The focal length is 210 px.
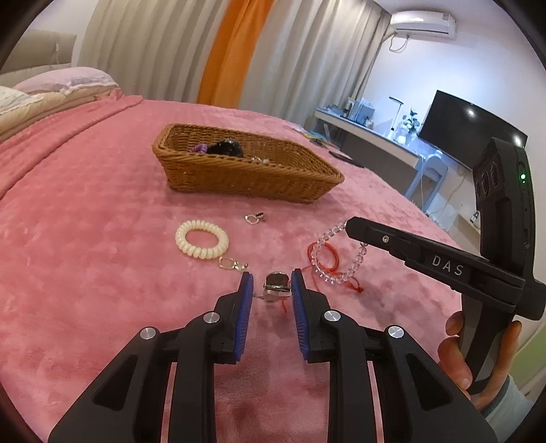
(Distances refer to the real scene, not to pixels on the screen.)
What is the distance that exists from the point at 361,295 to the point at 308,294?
0.137 m

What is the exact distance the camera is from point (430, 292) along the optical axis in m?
0.235

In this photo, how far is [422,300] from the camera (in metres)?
0.218

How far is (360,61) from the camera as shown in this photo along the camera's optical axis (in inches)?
70.76

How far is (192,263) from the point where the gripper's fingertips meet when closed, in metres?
0.082

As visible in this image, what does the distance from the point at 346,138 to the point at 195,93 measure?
175.7 centimetres

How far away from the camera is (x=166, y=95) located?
4.894 feet

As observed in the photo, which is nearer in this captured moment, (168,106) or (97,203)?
(97,203)

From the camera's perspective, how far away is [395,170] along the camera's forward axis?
1.637 m

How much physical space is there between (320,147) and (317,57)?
5.569ft

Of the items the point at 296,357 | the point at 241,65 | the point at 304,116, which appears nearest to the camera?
the point at 296,357

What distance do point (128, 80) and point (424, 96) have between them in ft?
9.139

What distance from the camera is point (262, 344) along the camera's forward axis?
132 millimetres

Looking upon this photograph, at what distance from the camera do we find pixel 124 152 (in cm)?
31.7

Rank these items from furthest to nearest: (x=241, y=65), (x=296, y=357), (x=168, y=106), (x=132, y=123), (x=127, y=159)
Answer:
(x=241, y=65) → (x=168, y=106) → (x=132, y=123) → (x=127, y=159) → (x=296, y=357)

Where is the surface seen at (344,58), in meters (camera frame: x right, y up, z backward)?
(0.827, 1.925, -1.742)

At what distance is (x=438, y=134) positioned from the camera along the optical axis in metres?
1.229

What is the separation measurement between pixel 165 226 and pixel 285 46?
2.266m

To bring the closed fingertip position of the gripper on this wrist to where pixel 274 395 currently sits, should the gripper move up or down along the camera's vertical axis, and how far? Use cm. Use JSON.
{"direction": "down", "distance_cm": 7.3}

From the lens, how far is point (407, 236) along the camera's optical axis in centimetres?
11.4

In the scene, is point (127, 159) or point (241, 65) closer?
point (127, 159)

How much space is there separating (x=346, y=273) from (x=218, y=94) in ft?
6.628

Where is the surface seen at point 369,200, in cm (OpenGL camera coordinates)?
(23.6, 6.0, -47.2)

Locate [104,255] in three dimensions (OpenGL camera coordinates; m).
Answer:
(-0.150, -0.027, -0.141)

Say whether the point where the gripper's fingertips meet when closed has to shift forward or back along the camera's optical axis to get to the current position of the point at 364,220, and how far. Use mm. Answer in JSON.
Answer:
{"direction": "forward", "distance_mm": 29}

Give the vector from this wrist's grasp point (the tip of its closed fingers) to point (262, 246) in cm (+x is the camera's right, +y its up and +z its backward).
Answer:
(-1.1, 1.2, -9.2)

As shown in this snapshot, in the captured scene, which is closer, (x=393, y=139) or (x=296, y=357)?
(x=296, y=357)
